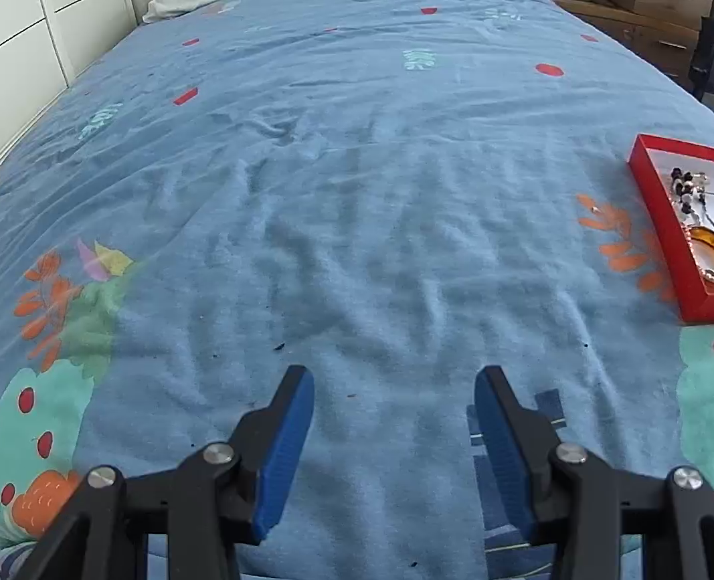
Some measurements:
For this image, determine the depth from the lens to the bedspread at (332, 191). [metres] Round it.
That's 0.35 metres.

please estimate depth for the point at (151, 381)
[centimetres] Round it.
The depth is 26 centimetres.

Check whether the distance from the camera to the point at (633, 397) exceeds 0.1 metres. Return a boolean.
true

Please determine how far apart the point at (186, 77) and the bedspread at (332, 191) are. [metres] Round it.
That's roughly 0.45 metres.

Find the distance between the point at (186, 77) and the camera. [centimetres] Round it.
About 59 centimetres.

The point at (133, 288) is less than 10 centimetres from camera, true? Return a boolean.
false

